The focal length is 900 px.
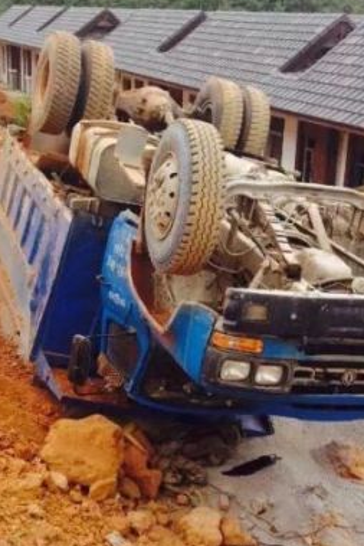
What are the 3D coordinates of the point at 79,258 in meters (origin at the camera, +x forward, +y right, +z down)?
(6.64, -0.74, -0.10)

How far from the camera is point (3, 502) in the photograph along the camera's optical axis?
5.28 metres

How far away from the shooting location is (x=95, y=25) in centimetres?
2983

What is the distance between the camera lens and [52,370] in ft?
22.2

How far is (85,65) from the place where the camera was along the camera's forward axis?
25.7 ft

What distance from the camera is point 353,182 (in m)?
14.1

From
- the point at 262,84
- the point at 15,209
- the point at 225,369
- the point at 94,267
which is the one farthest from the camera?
the point at 262,84

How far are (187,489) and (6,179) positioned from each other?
453 cm

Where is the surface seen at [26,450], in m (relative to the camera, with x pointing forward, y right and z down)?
(6.08, -1.03, 1.18)

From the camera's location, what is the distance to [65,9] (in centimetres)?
3419

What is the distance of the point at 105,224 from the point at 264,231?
1469 mm

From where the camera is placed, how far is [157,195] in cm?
535

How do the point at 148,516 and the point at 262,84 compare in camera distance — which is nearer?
the point at 148,516

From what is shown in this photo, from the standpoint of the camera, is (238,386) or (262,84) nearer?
(238,386)

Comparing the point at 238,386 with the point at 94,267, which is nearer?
the point at 238,386

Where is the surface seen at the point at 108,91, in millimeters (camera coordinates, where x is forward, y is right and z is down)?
(7799, -627, -1557)

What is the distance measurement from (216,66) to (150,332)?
14.4 m

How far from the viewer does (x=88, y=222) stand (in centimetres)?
654

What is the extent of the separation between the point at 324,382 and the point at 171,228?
119cm

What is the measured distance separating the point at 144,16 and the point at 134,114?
20.3 meters

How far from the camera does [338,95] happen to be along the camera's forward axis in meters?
14.2

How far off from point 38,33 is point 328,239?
28603mm

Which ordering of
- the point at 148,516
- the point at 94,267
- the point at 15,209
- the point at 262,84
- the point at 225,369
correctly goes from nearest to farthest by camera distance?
the point at 225,369, the point at 148,516, the point at 94,267, the point at 15,209, the point at 262,84
